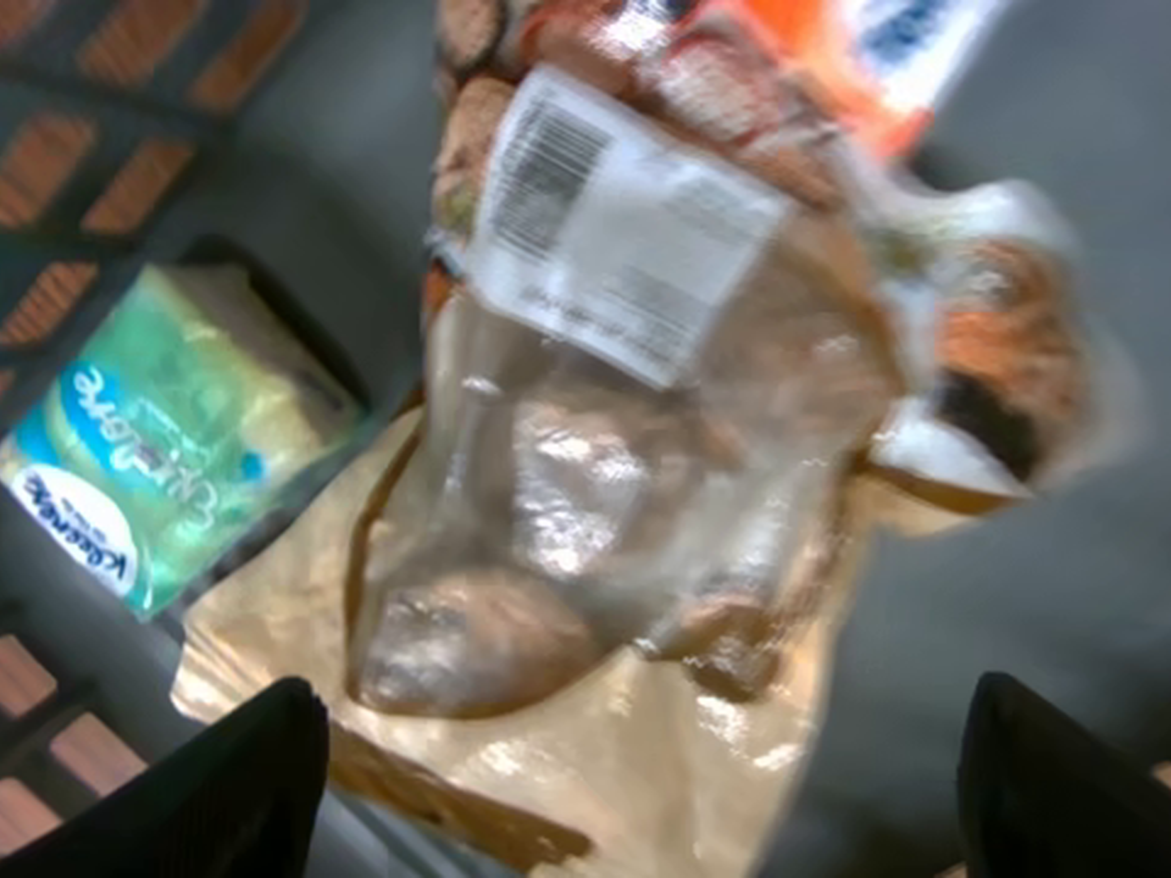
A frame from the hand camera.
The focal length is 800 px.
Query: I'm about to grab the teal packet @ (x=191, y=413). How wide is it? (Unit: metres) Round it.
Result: 0.07 m.
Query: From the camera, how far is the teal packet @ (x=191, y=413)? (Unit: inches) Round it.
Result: 6 in.
